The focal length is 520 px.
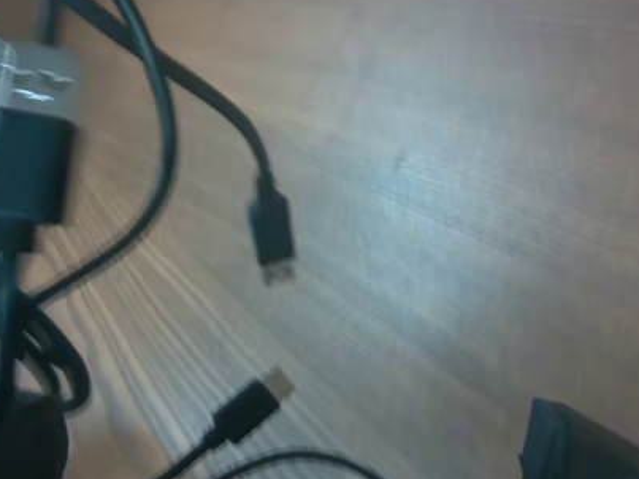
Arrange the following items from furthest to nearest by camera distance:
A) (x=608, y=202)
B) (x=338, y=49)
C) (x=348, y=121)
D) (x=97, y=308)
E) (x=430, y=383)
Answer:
(x=97, y=308)
(x=338, y=49)
(x=348, y=121)
(x=430, y=383)
(x=608, y=202)

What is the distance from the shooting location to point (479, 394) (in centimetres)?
23.8

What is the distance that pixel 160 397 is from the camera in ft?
1.21

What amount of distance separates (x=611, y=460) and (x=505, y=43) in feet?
0.86

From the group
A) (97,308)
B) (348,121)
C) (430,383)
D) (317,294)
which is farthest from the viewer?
(97,308)

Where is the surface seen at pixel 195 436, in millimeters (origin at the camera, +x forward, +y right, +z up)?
(337, -82, -130)

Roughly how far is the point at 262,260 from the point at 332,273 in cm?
6.1

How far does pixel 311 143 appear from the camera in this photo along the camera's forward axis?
1.169ft

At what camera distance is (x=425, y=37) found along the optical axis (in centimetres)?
32.3

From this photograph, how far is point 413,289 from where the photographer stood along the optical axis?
0.28 metres

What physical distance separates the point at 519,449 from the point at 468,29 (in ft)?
0.76

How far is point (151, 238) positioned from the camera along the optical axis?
1.444 ft

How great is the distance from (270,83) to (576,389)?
0.993 ft

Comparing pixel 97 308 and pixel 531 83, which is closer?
pixel 531 83

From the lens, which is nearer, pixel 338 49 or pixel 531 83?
pixel 531 83

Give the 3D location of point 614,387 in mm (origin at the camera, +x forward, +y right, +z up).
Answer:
(208, 118, -59)

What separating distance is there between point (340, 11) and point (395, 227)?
0.19 m

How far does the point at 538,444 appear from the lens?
0.09 m

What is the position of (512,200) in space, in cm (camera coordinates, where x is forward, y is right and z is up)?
(25.7, 9.5, 1.9)

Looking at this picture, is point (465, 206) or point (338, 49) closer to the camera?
point (465, 206)

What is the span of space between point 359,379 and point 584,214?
13.8 cm

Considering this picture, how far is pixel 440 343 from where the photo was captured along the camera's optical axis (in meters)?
0.26

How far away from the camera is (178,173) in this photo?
0.45 metres
